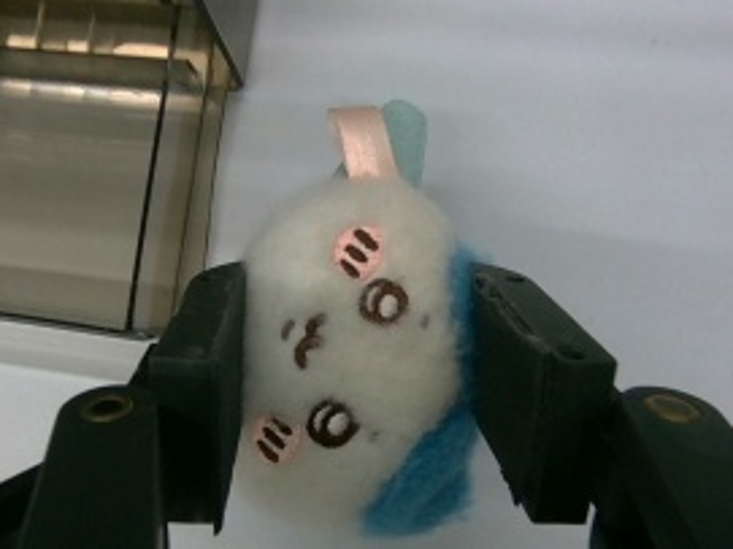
What's the length of the vector from the surface at (109, 20) to the surface at (693, 9)? [millimeters] Digits only.
149

What's the length of the vector from the surface at (555, 220) to the surface at (320, 336)? [millimeters] Digits only.
84

What's the length of the vector from the surface at (206, 231) to the surface at (228, 279)? [millimeters] Digits only.
62

I want to know how far the surface at (320, 336) is from the camera. [millimeters] Digits only.
85

What's the depth of the surface at (109, 20) in this frame? [millimeters] Digits only.
150

Check if the surface at (228, 279) is closer to camera than the surface at (693, 9). Return a boolean.
true

